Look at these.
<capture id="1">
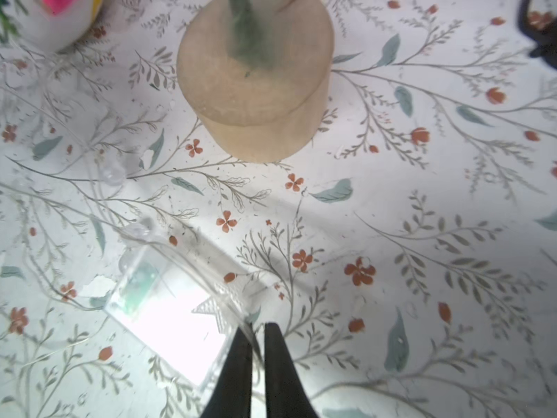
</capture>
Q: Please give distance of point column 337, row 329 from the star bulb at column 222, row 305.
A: 0.074 metres.
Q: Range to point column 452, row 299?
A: 0.145 metres.
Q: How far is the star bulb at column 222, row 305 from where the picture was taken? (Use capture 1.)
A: 0.154 metres.
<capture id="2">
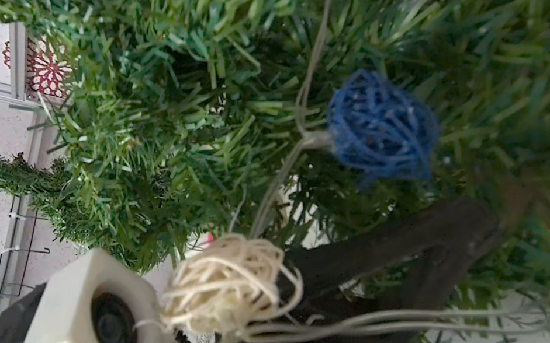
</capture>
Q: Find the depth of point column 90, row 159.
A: 0.167 metres.
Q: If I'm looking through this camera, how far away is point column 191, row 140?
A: 0.168 metres.
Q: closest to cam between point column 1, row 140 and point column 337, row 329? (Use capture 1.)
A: Point column 337, row 329.
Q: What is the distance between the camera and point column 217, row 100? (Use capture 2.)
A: 0.166 metres.
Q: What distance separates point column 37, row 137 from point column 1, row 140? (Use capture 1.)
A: 0.042 metres.
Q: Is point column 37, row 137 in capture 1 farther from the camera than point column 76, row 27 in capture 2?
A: Yep.
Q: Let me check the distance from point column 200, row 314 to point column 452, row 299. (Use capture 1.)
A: 0.153 metres.
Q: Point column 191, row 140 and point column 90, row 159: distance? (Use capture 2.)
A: 0.049 metres.
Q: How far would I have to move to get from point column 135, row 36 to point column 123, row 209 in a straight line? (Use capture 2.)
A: 0.081 metres.
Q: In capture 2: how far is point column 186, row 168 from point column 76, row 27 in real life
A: 0.072 metres.
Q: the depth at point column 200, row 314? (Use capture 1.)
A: 0.153 metres.
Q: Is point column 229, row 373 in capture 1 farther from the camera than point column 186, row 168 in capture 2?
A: Nope.
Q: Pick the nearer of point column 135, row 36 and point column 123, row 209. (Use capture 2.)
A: Point column 135, row 36.
